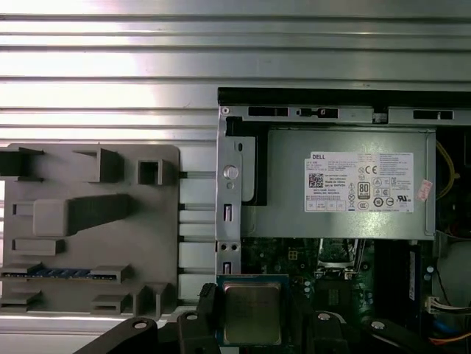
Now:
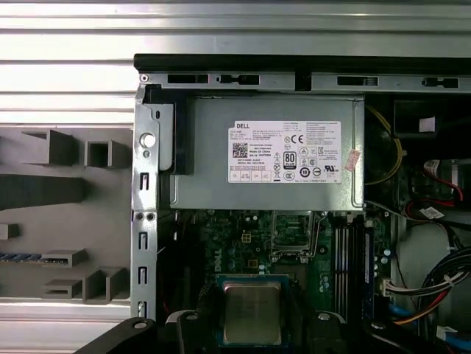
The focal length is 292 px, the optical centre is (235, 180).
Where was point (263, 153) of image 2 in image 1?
[338, 183]
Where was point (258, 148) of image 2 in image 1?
[333, 179]
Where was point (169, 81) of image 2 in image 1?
[250, 114]
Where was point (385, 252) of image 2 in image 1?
[428, 269]
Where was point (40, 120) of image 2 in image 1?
[82, 136]
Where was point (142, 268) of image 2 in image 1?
hidden
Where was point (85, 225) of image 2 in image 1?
[130, 241]
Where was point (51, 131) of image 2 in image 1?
[102, 150]
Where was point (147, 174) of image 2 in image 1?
[230, 205]
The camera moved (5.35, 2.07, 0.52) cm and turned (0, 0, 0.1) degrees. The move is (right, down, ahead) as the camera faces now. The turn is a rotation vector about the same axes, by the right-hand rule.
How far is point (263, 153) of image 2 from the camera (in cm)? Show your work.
Match in image 1: (338, 183)
Lens distortion: small
Without the rotation = (338, 183) rotated by (0, 0, -0.1) degrees = (338, 183)
Parallax in x = 338 − 263 = 75 px
Pixels from centre = 338 − 235 = 103 px
Depth = (focal length × move right − pixels from centre × move ahead) / parallax = (292 × 5.35 − 103 × 0.52) / 75 = (1562.2 − 53.56) / 75 = 1508.64 / 75 = 20.1 cm
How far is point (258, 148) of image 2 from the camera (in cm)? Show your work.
Match in image 1: (333, 179)
Lens distortion: small
Without the rotation = (333, 179) rotated by (0, 0, -0.1) degrees = (333, 179)
Parallax in x = 333 − 258 = 75 px
Pixels from centre = 333 − 235 = 98 px
Depth = (focal length × move right − pixels from centre × move ahead) / parallax = (292 × 5.35 − 98 × 0.52) / 75 = (1562.2 − 50.96) / 75 = 1511.24 / 75 = 20.1 cm
